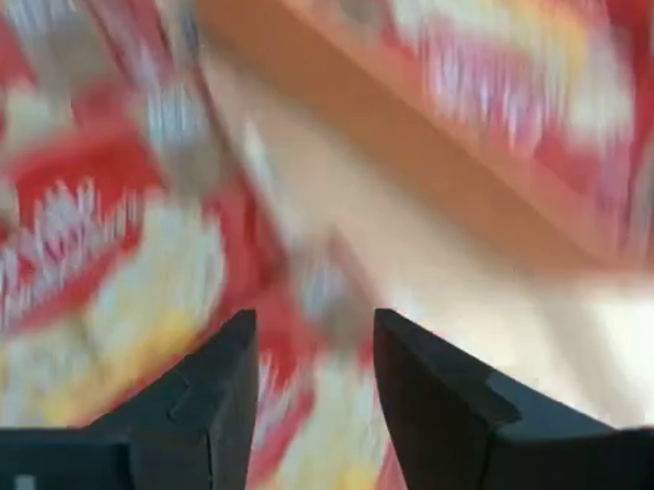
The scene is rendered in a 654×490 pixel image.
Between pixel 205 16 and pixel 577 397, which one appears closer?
pixel 205 16

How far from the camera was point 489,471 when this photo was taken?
6.3 centimetres

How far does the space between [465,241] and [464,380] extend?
0.546 feet

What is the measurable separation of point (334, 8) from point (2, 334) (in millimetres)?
190

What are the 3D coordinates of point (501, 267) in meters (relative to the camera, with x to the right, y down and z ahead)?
(0.082, 0.011, 0.236)

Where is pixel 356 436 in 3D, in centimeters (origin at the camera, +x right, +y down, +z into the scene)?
(1.1, 7.4, 18.7)

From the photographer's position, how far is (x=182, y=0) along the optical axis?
0.184m

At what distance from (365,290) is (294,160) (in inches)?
2.55

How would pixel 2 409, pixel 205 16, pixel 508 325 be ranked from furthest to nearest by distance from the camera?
pixel 508 325, pixel 205 16, pixel 2 409

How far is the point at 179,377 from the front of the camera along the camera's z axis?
0.069 meters

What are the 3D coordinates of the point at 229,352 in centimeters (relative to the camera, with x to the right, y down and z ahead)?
(-1.7, 1.8, 7.9)

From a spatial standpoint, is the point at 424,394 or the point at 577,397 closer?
the point at 424,394

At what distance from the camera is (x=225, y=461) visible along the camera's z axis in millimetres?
65

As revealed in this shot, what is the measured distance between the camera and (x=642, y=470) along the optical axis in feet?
0.136

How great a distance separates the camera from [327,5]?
217mm

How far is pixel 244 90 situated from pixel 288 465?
15.5 cm

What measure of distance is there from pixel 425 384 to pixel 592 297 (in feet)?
0.676

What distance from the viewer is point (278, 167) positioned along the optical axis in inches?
8.20

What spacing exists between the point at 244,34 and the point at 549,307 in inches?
7.45

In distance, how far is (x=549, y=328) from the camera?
0.785 feet

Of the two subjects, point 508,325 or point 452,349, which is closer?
point 452,349

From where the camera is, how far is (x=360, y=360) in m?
0.192

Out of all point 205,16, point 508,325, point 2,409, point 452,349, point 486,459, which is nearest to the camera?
point 486,459
